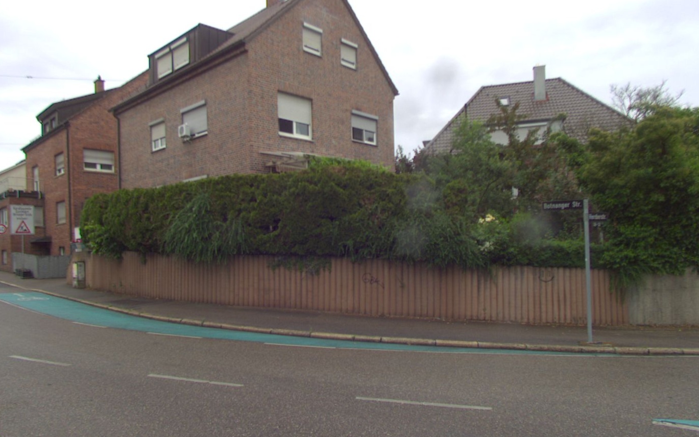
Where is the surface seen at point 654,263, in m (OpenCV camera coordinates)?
(8.45, 1.24, 14.65)

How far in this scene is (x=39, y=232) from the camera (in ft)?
105

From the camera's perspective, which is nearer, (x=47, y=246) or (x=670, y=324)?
(x=670, y=324)

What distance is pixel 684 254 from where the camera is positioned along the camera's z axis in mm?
15118

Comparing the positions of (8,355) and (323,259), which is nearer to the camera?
(8,355)

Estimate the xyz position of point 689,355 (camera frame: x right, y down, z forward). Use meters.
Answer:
(6.48, 2.56, 10.03)

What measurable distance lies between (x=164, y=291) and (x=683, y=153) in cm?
1573

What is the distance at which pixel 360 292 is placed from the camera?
14618mm

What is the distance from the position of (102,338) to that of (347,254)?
7.00 m

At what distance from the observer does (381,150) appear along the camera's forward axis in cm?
2381

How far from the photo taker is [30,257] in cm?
3147

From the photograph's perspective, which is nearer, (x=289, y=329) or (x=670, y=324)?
(x=289, y=329)

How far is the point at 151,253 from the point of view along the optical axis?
17.7 m

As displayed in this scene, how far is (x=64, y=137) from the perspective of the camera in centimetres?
2939

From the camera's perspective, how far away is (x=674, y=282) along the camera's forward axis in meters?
15.1

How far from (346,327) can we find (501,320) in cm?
473

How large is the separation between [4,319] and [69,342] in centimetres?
522

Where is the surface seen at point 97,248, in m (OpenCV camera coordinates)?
(-9.77, 1.12, 19.15)

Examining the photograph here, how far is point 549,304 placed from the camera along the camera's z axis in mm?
14431

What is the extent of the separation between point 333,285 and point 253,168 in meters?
5.69

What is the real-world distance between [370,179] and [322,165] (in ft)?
4.86

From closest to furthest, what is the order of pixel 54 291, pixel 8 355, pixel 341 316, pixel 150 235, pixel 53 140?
pixel 8 355 < pixel 341 316 < pixel 150 235 < pixel 54 291 < pixel 53 140

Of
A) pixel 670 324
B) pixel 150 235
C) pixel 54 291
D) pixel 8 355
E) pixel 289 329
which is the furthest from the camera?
pixel 54 291
